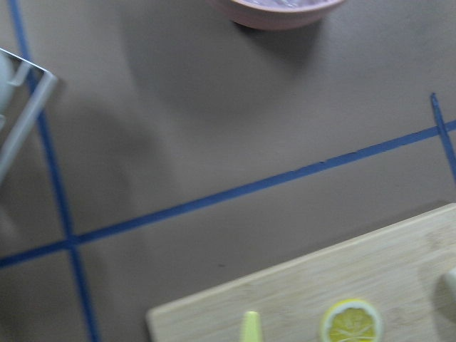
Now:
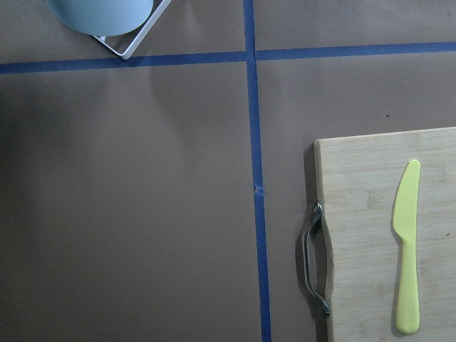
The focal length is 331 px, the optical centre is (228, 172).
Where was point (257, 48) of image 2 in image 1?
[77, 234]
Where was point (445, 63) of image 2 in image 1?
[265, 201]
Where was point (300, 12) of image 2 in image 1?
[111, 189]
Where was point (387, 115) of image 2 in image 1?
[220, 265]
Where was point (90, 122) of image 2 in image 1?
out of view
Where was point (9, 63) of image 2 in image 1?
out of view
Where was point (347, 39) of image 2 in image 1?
[163, 203]
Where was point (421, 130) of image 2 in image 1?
[251, 278]
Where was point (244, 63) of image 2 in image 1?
[67, 251]
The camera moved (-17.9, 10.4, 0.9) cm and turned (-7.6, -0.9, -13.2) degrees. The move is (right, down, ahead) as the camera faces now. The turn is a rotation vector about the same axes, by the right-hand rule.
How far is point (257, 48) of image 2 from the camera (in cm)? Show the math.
In image 1: (77, 234)
Lens distortion: small
Without the rotation = (77, 234) rotated by (7.6, 0.9, 13.2) degrees = (80, 155)
Parallax in x = 80 - 257 = -177 px
Pixels from centre = 80 - 228 = -148 px
Depth = (focal length · move right - pixels from centre · move ahead) / parallax = (331 · (-17.9) - (-148) · 0.9) / (-177) = (-5924.9 - (-133.2)) / (-177) = -5791.7 / (-177) = 32.7 cm
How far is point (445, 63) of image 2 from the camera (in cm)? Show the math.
In image 1: (265, 201)
Lens distortion: small
Without the rotation = (265, 201) rotated by (7.6, 0.9, 13.2) degrees = (268, 166)
Parallax in x = 268 - 445 = -177 px
Pixels from centre = 268 - 228 = 40 px
Depth = (focal length · move right - pixels from centre · move ahead) / parallax = (331 · (-17.9) - 40 · 0.9) / (-177) = (-5924.9 - 36) / (-177) = -5960.9 / (-177) = 33.7 cm
